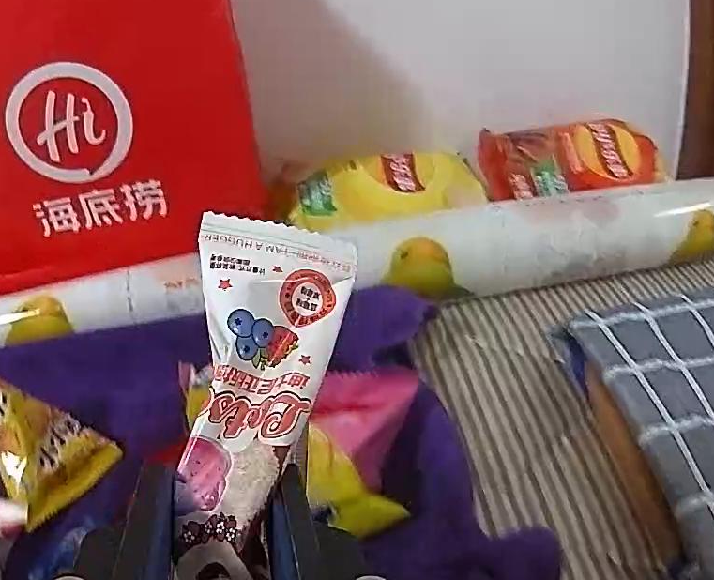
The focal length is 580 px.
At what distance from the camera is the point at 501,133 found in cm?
52.7

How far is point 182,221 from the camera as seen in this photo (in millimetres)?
376

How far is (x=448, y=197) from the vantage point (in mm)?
442

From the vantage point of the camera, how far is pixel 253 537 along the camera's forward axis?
0.335 ft

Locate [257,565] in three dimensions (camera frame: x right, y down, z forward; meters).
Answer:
(-0.017, 0.053, 0.102)

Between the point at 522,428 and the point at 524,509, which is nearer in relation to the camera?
the point at 524,509

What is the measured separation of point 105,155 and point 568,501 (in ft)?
1.11

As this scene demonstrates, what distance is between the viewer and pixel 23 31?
277mm

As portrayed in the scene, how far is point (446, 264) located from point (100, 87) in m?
0.24

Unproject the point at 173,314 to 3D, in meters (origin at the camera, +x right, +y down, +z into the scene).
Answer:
(-0.114, 0.015, 0.345)

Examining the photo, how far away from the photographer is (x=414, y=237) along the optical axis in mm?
367

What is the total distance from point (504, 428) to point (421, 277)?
107 millimetres

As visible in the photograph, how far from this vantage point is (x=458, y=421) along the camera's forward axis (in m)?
0.32

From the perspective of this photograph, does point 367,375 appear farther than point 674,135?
No

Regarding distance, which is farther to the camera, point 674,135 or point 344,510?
point 674,135

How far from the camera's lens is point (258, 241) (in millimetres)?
120

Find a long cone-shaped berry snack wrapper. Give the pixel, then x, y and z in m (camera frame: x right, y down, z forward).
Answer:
[255, 371], at (-0.021, 0.017, 0.118)

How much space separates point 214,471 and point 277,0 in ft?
1.37
